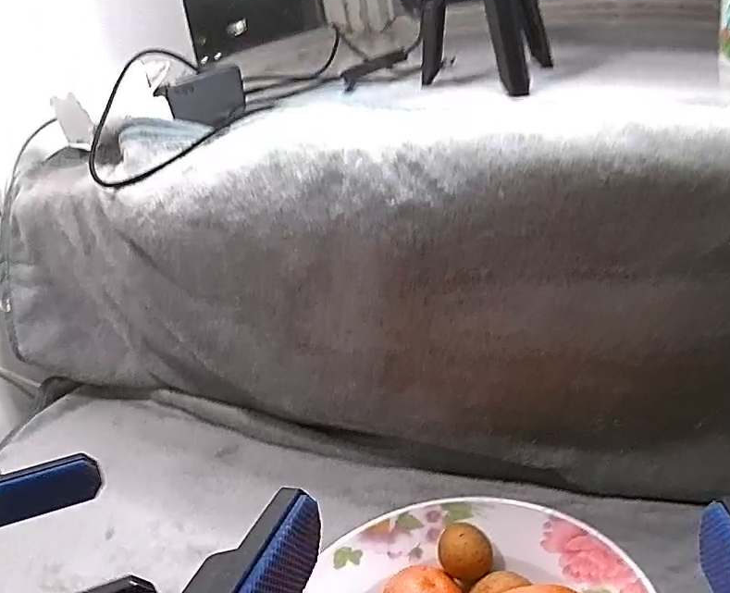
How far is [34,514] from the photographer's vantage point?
0.188 metres

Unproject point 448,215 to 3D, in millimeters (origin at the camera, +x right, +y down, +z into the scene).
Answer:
(33, -33, 228)

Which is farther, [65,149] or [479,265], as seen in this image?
[65,149]

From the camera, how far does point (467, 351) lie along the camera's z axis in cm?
25.5

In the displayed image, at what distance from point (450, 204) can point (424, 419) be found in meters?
0.123

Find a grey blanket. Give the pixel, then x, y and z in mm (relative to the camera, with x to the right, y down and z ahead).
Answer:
(595, 339), at (95, 17, 223)

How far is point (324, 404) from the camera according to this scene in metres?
0.332

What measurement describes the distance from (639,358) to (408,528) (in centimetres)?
13.9

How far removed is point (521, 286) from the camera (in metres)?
0.227

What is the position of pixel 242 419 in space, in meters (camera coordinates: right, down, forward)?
(-0.093, 0.088, 0.411)

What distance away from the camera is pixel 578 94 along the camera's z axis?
0.269m

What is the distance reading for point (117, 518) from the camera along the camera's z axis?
0.362 meters

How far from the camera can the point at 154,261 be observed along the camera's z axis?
1.127ft

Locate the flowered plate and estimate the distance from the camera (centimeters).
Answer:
[595, 551], 22.0 centimeters

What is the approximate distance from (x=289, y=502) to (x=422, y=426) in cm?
19.6

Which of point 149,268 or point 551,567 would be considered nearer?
point 551,567

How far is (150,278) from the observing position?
14.13 inches

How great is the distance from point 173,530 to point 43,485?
0.561 feet

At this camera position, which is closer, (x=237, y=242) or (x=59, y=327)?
(x=237, y=242)
